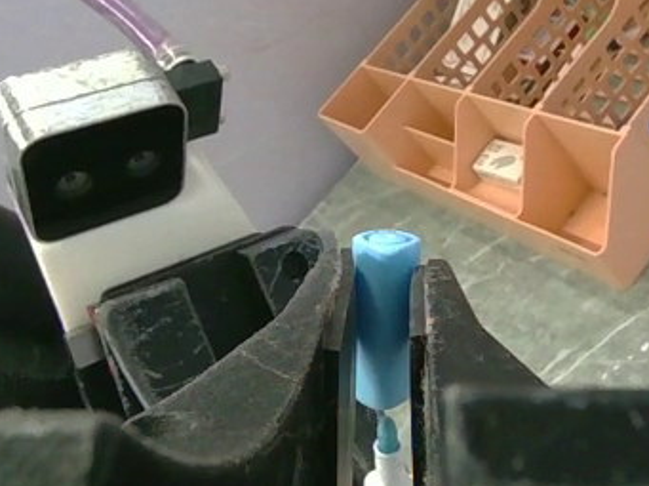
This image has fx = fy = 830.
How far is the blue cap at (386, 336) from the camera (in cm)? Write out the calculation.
True span ≈ 3.3 cm
Edge pixels: (386, 231), (386, 408)
Span in the image = 408 - 231 = 177 px
Distance from the camera = focal length · true span / span in the image = 830 · 3.3 / 177 = 15.5 cm
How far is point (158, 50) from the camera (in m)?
0.23
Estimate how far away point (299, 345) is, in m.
0.10
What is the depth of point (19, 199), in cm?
20.8
